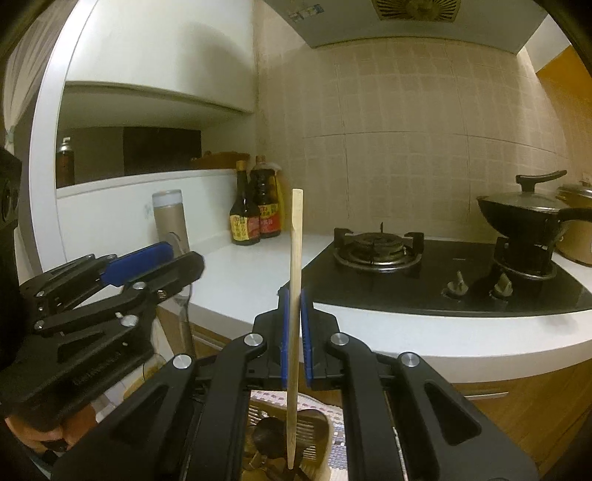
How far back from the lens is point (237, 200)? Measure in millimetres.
around 724 mm
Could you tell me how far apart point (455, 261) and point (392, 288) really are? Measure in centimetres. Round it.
around 23 cm
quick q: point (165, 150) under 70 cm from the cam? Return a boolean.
false
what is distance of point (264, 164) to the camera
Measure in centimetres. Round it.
around 79 cm
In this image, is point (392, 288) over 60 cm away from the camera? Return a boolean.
false
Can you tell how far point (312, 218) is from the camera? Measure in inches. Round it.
around 35 in
